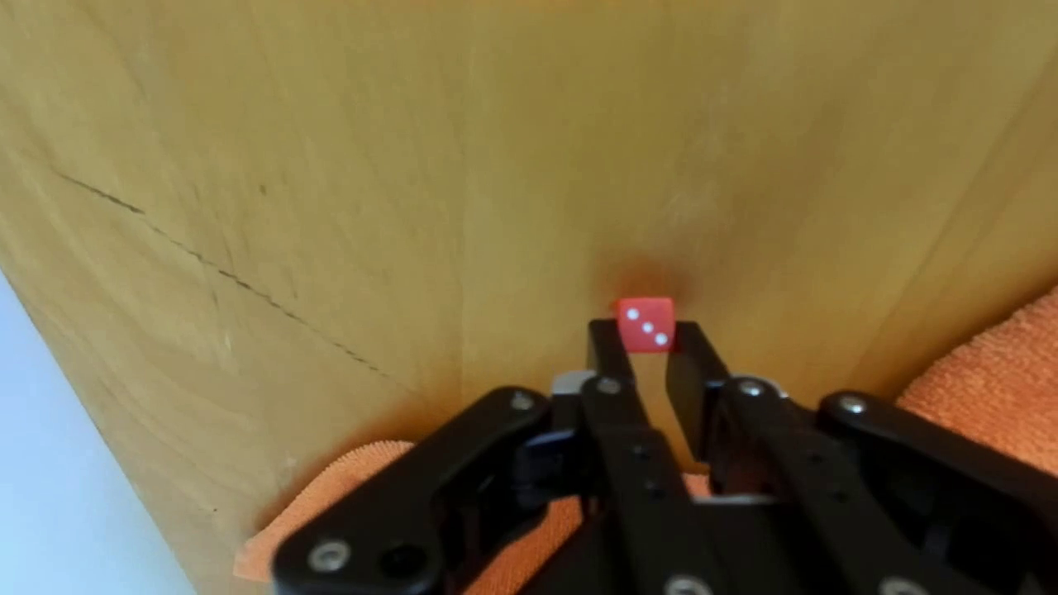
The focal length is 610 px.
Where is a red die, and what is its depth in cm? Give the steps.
Position in the image: (648, 323)
Endpoints: (617, 325), (675, 325)
Apparent size = 675 - 617 = 58 px
Physical size ≈ 1.6 cm
Depth = focal length × physical size / apparent size = 610 × 1.6 / 58 = 16.8 cm
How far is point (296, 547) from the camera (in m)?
0.082
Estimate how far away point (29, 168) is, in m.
0.164
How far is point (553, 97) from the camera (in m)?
0.142
